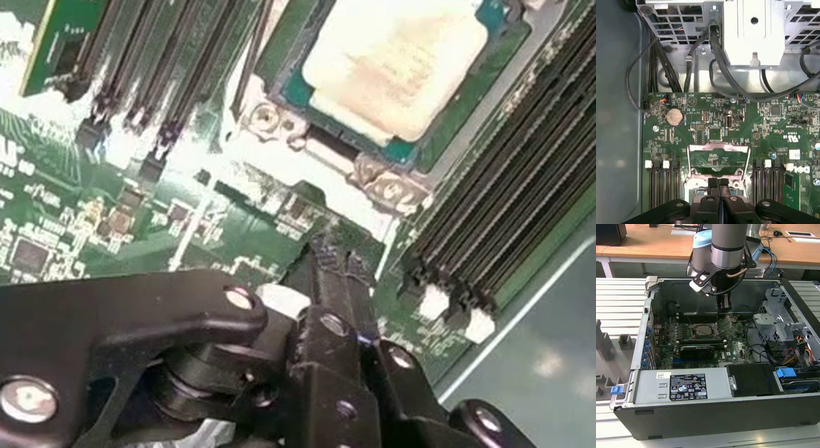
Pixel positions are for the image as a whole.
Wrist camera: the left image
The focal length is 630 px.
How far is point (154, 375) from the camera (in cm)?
11.0
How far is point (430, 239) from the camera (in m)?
0.217
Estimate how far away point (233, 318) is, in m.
0.110
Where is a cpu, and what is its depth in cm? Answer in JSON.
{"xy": [405, 37], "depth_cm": 17.7}
